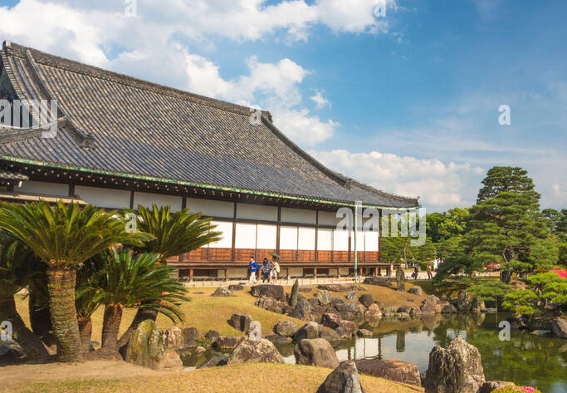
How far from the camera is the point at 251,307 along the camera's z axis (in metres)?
23.5

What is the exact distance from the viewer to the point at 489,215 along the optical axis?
112ft

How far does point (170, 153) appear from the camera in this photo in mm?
31127

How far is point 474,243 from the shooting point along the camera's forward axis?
32.1 metres

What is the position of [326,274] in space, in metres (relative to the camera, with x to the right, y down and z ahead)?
(3.41, 6.02, 34.35)

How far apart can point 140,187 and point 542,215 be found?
29.8 m

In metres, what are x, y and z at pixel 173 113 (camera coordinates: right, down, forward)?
(-7.54, -5.73, 36.98)

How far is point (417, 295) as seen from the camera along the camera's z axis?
32597 millimetres

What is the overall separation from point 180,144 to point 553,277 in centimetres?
2527

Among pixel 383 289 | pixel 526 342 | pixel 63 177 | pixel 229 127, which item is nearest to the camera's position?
pixel 526 342

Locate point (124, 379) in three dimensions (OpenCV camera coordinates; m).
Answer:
(-3.21, 3.84, 9.87)

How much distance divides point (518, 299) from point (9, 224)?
2392cm

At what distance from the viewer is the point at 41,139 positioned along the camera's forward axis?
86.3ft

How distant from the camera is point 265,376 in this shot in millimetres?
10055

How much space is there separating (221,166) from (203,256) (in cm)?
632

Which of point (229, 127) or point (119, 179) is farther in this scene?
point (229, 127)

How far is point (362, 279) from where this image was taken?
3455cm

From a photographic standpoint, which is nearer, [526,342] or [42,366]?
[42,366]

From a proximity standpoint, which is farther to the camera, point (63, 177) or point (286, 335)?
point (63, 177)

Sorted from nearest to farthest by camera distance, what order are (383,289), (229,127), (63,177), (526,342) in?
(526,342)
(63,177)
(383,289)
(229,127)

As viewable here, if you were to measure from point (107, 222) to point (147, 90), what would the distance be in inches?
1154

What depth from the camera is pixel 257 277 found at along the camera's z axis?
2977 cm

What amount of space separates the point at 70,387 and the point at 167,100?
1229 inches
